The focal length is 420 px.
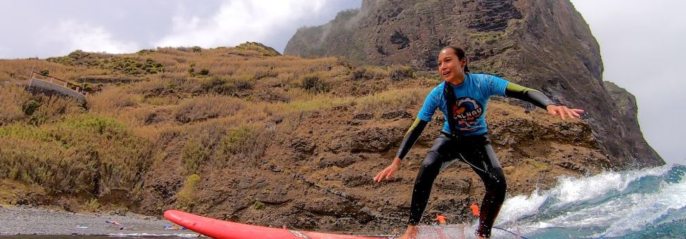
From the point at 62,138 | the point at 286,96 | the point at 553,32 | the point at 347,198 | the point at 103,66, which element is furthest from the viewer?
the point at 553,32

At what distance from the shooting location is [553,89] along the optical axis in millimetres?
37750

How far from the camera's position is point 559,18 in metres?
57.2

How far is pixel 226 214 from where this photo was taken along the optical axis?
383 inches

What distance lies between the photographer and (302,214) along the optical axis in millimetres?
9531

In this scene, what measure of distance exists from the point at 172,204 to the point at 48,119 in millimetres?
7020

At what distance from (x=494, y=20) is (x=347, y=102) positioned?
34535 mm

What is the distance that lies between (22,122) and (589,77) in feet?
178

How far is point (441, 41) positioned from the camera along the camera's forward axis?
147 feet

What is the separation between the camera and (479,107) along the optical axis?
3834mm

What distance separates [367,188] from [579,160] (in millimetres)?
5409

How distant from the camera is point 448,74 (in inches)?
149

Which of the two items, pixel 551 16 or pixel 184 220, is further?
pixel 551 16

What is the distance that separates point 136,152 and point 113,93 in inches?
341

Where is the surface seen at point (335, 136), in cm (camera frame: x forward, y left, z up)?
(1188, 20, -47)

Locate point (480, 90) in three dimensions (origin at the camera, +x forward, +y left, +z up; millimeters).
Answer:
(3854, -1264, 268)

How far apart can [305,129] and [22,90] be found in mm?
10661

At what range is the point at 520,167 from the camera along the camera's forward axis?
10.5m

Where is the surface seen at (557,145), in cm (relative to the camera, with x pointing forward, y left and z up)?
(1126, -574, -71)

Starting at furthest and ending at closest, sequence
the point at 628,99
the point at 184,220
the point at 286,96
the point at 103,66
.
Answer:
1. the point at 628,99
2. the point at 103,66
3. the point at 286,96
4. the point at 184,220

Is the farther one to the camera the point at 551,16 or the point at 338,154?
the point at 551,16

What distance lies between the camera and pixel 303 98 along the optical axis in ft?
62.0

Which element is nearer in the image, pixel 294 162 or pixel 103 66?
pixel 294 162
